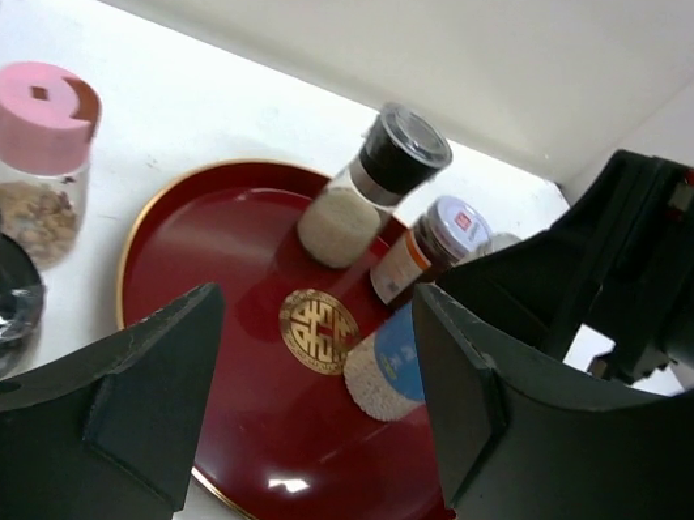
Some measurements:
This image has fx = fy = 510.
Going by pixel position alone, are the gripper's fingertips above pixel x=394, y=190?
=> No.
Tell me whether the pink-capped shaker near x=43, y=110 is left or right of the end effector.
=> Left.
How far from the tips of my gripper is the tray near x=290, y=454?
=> Around 19.5 cm.
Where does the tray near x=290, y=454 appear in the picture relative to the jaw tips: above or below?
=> Below.
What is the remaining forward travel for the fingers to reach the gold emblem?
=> Around 10.6 cm.
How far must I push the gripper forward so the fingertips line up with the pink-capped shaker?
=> Around 11.1 cm.
